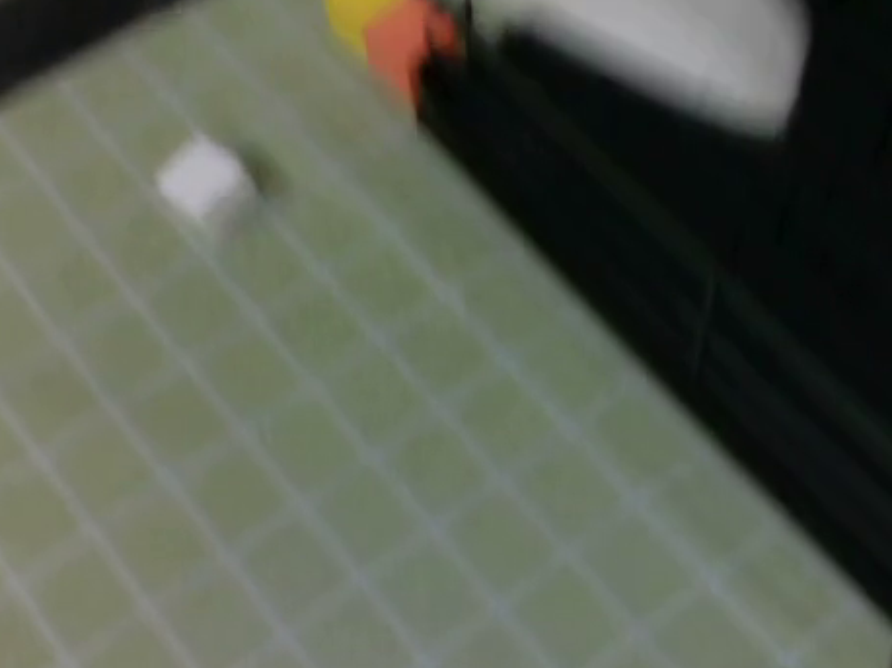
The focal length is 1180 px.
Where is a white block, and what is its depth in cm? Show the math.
Pixel: (205, 182)
Opposite edges: (175, 153), (239, 216)
Size in the image = √((239 - 175)² + (216 - 153)²) = 90 px
Actual size ≈ 4.1 cm
Depth = focal length × actual size / size in the image = 1180 × 4.1 / 90 = 53.8 cm
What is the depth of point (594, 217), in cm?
54.8
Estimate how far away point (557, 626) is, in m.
0.505
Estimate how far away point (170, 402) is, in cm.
54.9
